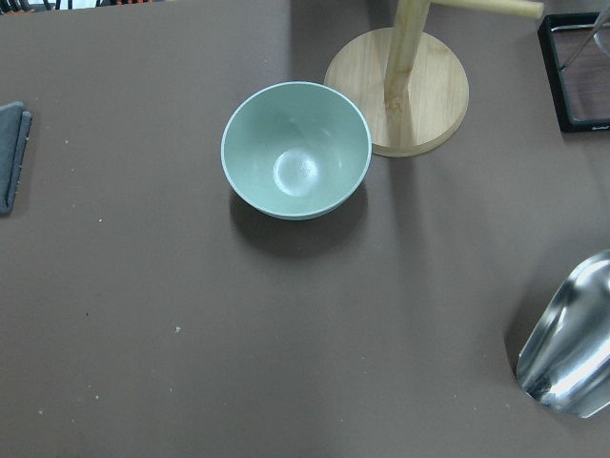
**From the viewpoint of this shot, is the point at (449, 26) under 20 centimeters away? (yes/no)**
no

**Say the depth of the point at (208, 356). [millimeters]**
396 millimeters

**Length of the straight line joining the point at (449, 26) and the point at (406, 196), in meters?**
0.208 meters

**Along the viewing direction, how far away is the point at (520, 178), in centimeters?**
42.9 centimeters

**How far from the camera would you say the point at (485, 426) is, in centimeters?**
36.7 centimeters

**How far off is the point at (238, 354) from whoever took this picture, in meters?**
0.395 meters

